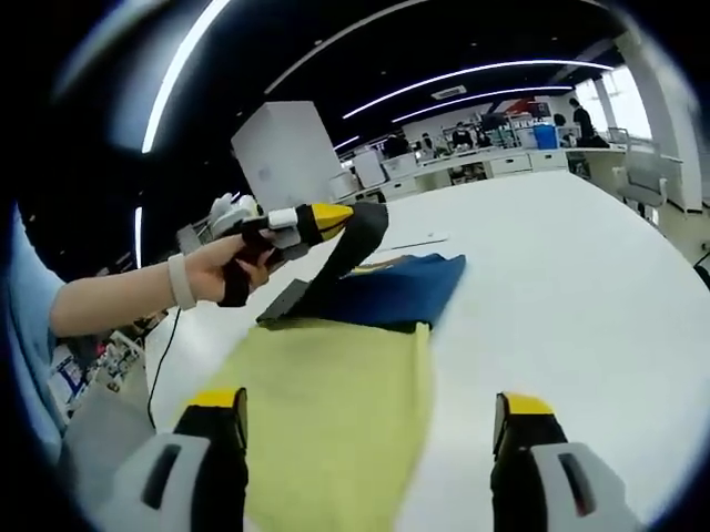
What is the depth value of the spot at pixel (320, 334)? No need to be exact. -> ~30 centimetres
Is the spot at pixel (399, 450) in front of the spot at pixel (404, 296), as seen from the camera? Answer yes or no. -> yes
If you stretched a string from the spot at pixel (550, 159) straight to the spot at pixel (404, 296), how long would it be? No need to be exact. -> ~223 centimetres
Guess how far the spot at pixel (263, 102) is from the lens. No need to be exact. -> ~227 centimetres
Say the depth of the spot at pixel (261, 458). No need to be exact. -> ~15 centimetres
